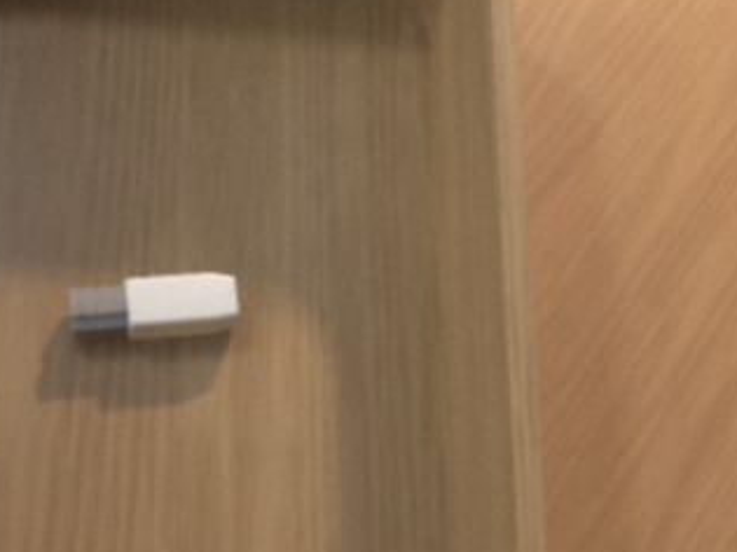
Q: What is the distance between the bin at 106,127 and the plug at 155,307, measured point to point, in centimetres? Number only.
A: 6.2
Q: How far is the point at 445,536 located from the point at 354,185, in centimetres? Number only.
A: 10.4
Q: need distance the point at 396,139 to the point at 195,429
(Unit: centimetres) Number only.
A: 10.7
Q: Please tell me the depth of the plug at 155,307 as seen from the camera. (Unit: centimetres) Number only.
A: 34.3
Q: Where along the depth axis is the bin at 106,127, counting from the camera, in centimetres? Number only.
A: 37.4
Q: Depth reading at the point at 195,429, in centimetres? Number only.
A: 34.5
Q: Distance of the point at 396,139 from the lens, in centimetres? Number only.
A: 39.0
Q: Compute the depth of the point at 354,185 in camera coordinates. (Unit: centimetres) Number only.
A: 38.2
